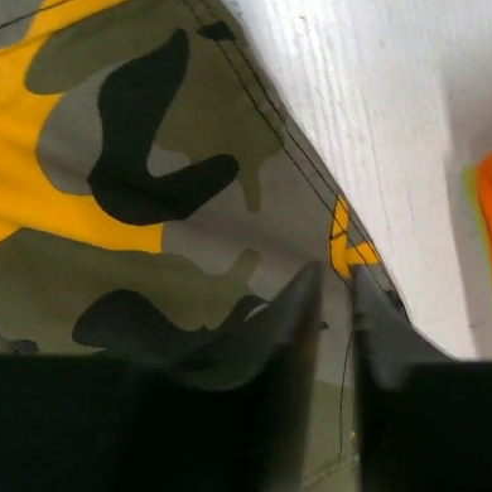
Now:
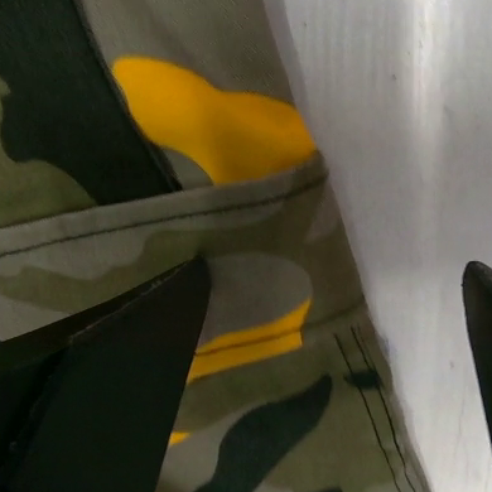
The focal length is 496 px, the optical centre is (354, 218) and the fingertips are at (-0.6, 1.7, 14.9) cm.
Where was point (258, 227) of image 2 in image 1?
out of view
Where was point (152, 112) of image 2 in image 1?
out of view
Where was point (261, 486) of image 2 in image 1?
[153, 148]
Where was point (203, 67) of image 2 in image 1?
out of view
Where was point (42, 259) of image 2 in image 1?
out of view
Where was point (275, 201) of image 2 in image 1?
out of view
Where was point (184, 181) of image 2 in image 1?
out of view
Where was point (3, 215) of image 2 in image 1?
out of view
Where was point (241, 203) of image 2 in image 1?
out of view
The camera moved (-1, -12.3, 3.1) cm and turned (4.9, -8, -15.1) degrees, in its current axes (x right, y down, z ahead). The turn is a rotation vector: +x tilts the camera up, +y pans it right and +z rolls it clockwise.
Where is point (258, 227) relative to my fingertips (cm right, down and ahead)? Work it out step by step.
In image 1: out of view, so can't triangulate
Depth by eye ≈ 14.6 cm
Right of the camera = (x − centre x) × depth ÷ focal length = (258 − 354) × 14.6 ÷ 496 = -2.8 cm
Down from the camera = (y − centre y) × depth ÷ focal length = (227 − 218) × 14.6 ÷ 496 = 0.3 cm
From the fingertips = (right, down, depth) − fingertips = (-2.8, 0.3, 14.6) − (-0.6, 1.7, 14.9) = (-2.2, -1.4, -0.3) cm
Between the fingers? maybe
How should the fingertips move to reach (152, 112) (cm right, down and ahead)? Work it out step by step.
In image 1: out of view, so can't triangulate
Depth by eye ≈ 13.0 cm
Right of the camera = (x − centre x) × depth ÷ focal length = (152 − 354) × 13.0 ÷ 496 = -5.3 cm
Down from the camera = (y − centre y) × depth ÷ focal length = (112 − 218) × 13.0 ÷ 496 = -2.8 cm
From the fingertips = (right, down, depth) − fingertips = (-5.3, -2.8, 13.0) − (-0.6, 1.7, 14.9) = (-4.7, -4.5, -1.9) cm
Between the fingers? no
